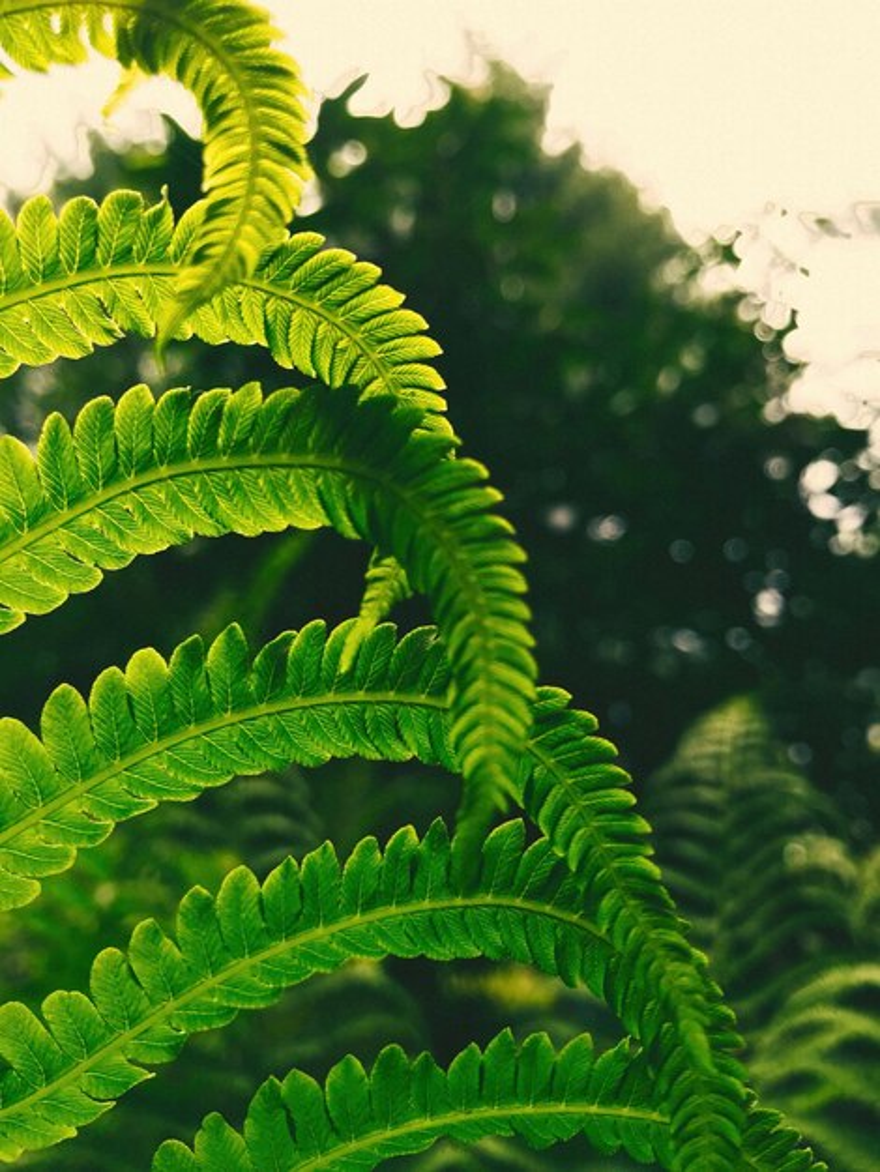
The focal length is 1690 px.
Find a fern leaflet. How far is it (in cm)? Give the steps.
Position in the image: (461, 1114)
Opposite edges: (158, 1154), (776, 1114)
Size in pixels = sqrt((776 - 158)^2 + (1154 - 1114)^2) = 619 px
Real size: about 9.0 cm
Depth = focal length * real size / size in pixels = 1690 * 9.0 / 619 = 24.6 cm
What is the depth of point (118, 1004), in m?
0.240
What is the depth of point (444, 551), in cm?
20.4
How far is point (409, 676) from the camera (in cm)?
23.6
